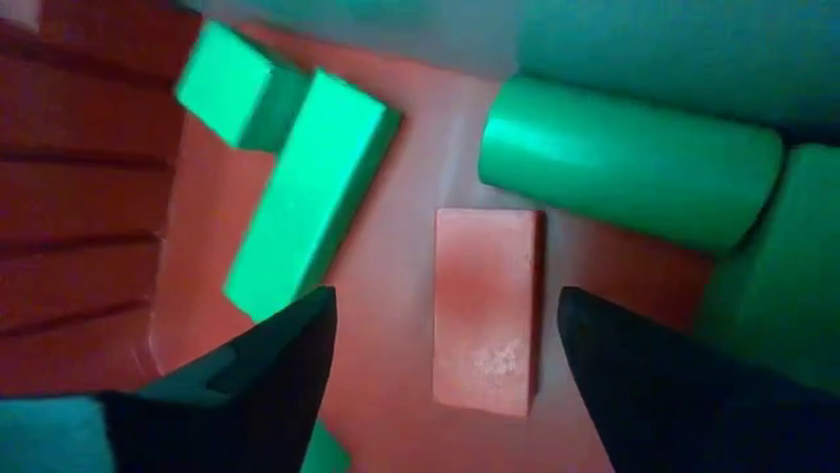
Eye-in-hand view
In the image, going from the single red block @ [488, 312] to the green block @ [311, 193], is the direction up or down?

up

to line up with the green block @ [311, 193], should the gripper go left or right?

left

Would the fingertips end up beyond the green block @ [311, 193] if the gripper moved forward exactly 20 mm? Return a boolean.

false

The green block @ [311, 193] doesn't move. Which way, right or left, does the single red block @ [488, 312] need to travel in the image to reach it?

left

